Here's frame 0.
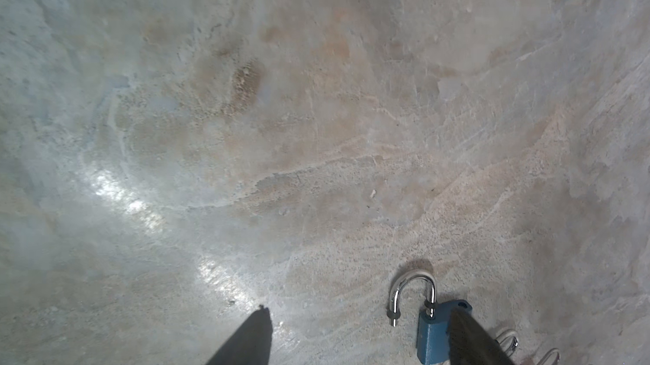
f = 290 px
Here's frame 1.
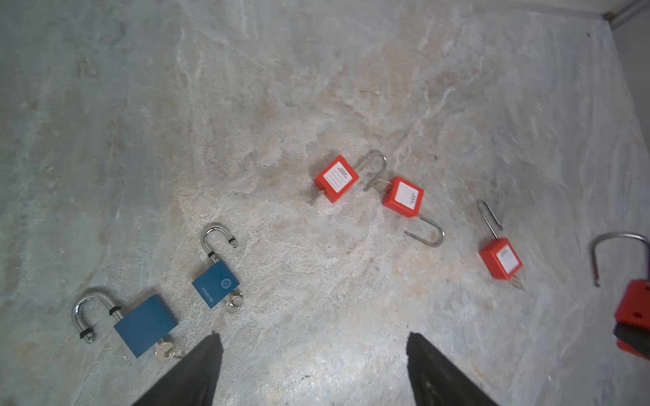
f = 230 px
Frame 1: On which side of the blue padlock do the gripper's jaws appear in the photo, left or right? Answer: right
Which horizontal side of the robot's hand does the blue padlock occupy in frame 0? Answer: right
